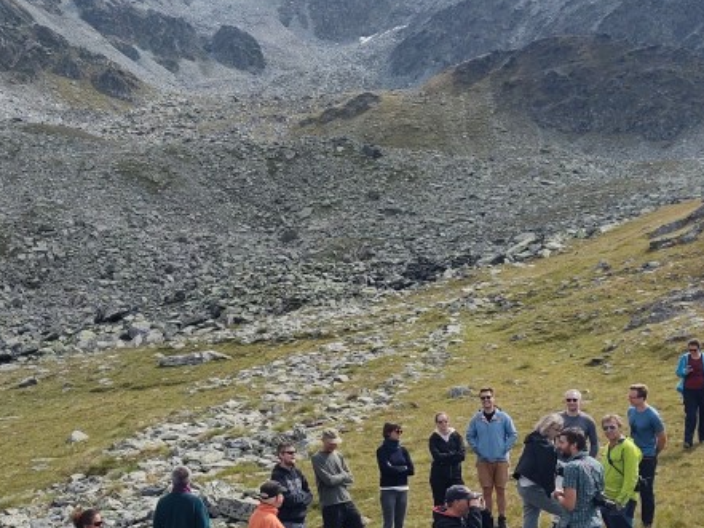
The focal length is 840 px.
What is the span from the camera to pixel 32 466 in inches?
1150

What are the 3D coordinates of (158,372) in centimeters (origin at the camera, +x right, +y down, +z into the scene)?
(-1065, 600, 4502)

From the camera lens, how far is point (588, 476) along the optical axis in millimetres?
13685

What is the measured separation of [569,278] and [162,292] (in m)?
32.2

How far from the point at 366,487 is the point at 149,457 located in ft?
27.8

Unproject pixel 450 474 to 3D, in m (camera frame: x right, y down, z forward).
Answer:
(2.09, 4.64, 18.64)

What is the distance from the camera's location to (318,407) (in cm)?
3302

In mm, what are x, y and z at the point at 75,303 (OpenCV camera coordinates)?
(-23170, 3392, 68119)

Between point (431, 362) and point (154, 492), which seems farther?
point (431, 362)

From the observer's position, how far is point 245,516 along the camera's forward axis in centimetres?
2139

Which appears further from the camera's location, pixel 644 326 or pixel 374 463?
pixel 644 326

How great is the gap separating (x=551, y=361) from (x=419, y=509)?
61.9 feet

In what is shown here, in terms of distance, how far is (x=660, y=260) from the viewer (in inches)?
2124

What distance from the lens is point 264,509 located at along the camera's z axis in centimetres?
1263

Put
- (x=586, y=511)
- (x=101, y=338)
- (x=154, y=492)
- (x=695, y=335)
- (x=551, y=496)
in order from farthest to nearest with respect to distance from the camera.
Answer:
1. (x=101, y=338)
2. (x=695, y=335)
3. (x=154, y=492)
4. (x=551, y=496)
5. (x=586, y=511)

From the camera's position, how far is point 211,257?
3084 inches

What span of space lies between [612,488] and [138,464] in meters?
16.5

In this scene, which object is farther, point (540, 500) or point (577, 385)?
point (577, 385)

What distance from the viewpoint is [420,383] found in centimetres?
3703

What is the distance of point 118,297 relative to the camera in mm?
68512

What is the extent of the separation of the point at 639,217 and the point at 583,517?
73711 millimetres

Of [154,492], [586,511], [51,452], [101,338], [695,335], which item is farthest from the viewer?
[101,338]

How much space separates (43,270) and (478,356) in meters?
46.5
